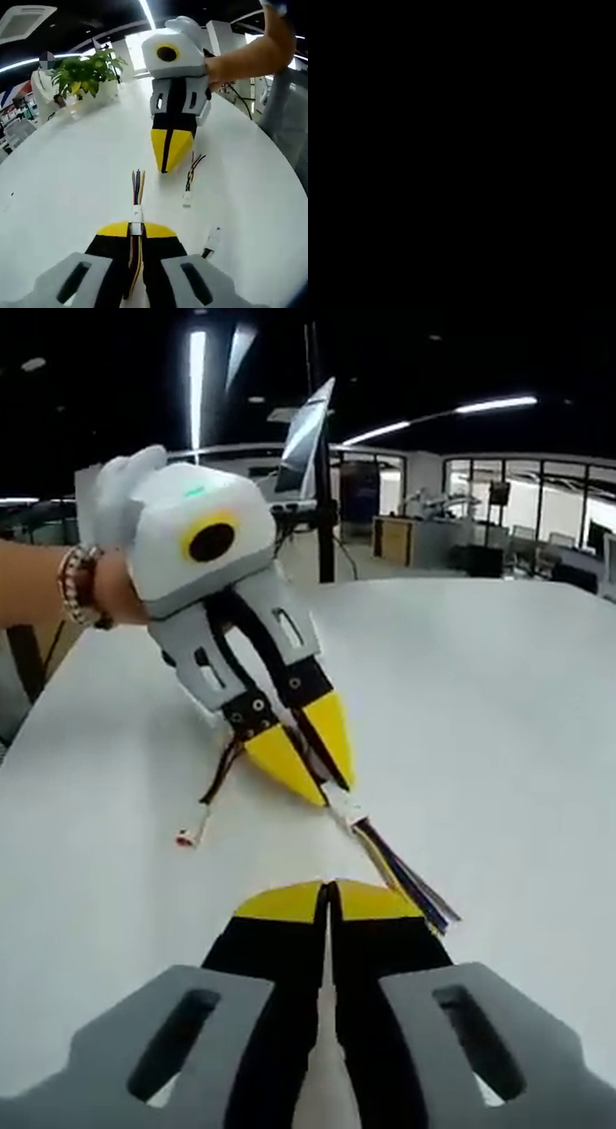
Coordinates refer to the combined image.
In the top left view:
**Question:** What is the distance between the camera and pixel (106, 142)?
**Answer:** Approximately 287 millimetres

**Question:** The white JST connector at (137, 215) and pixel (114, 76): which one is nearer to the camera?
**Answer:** The white JST connector at (137, 215)

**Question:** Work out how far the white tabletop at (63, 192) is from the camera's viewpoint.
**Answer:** Approximately 180 millimetres

